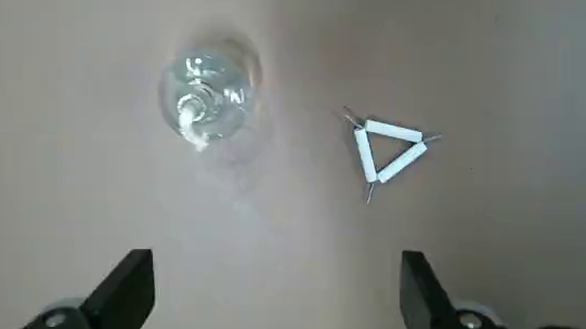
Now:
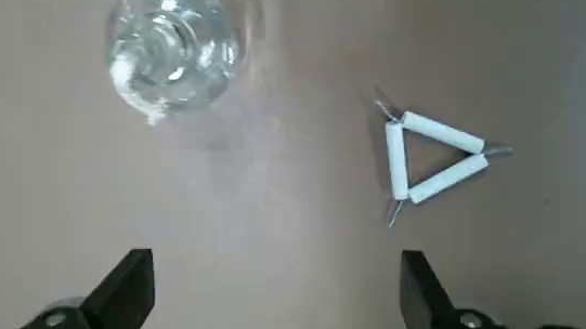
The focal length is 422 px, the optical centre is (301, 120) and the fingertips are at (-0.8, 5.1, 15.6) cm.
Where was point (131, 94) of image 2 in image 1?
[188, 133]
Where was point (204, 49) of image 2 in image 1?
[228, 97]
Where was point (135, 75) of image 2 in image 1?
[193, 120]
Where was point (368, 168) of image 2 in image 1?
[346, 163]
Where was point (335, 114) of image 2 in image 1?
[318, 129]
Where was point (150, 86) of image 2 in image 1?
[198, 126]
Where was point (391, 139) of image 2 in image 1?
[359, 140]
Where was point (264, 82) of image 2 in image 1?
[267, 114]
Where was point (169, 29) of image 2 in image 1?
[206, 87]
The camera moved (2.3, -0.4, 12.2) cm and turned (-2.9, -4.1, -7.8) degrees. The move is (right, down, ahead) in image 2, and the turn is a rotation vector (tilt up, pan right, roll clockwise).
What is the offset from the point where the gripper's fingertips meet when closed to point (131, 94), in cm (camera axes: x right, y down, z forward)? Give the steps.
Match in image 1: (188, 133)
Lens distortion: small
Corrected for the turn = (188, 133) rotated by (2.9, 4.1, 7.8) degrees = (220, 98)
Disparity in x = 220 - 131 = 89 px
Pixels from centre = 220 - 301 = -81 px
Depth = (focal length × move right - pixels from centre × move ahead) / disparity = (422 × 2.3 - (-81) × 12.2) / 89 = (970.6 - (-988.2)) / 89 = 1958.8 / 89 = 22.0 cm
Right of the camera = (x - centre x) × depth / focal length = (131 - 301) × 22.0 / 422 = -8.9 cm
Down from the camera = (y - centre y) × depth / focal length = (94 - 120) × 22.0 / 422 = -1.4 cm
Offset = (right, down, depth) - fingertips = (-8.9, -1.4, 22.0) - (-0.8, 5.1, 15.6) = (-8.1, -6.5, 6.4) cm
Between the fingers? no
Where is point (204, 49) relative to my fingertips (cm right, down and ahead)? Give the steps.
Match in image 1: (228, 97)
Lens distortion: small
Corrected for the turn = (228, 97) rotated by (2.9, 4.1, 7.8) degrees = (264, 68)
Disparity in x = 264 - 204 = 60 px
Pixels from centre = 264 - 301 = -37 px
Depth = (focal length × move right - pixels from centre × move ahead) / disparity = (422 × 2.3 - (-37) × 12.2) / 60 = (970.6 - (-451.4)) / 60 = 1422 / 60 = 23.7 cm
Right of the camera = (x - centre x) × depth / focal length = (204 - 301) × 23.7 / 422 = -5.4 cm
Down from the camera = (y - centre y) × depth / focal length = (49 - 120) × 23.7 / 422 = -4.0 cm
Offset = (right, down, depth) - fingertips = (-5.4, -4.0, 23.7) - (-0.8, 5.1, 15.6) = (-4.6, -9.1, 8.1) cm
Between the fingers? no
